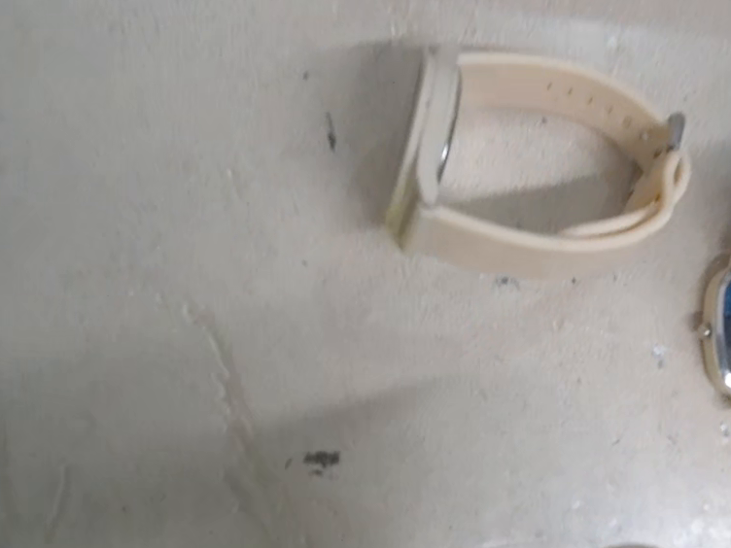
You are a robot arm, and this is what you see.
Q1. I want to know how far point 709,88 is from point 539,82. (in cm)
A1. ~5.0 cm.

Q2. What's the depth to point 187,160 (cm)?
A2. ~14.7 cm.

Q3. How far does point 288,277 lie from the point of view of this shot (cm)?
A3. ~14.4 cm.

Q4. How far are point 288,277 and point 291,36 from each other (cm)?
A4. ~4.8 cm.

